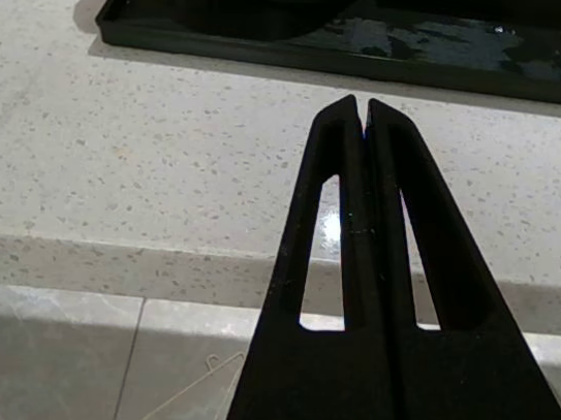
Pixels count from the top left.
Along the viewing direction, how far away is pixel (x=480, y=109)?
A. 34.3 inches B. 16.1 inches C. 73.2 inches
B.

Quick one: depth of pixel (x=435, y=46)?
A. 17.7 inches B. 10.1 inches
A.

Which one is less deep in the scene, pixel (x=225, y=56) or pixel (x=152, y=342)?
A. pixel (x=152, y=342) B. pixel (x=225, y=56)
B.

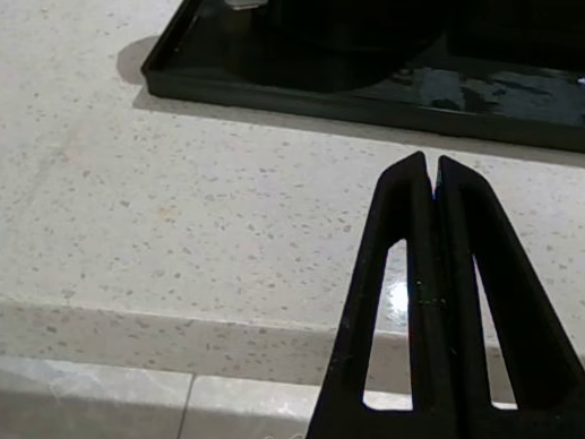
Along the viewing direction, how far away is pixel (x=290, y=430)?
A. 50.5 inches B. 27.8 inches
A.

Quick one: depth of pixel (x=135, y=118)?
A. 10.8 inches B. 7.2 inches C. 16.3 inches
C.

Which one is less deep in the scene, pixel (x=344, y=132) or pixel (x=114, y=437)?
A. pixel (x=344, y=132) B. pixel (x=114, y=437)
A.

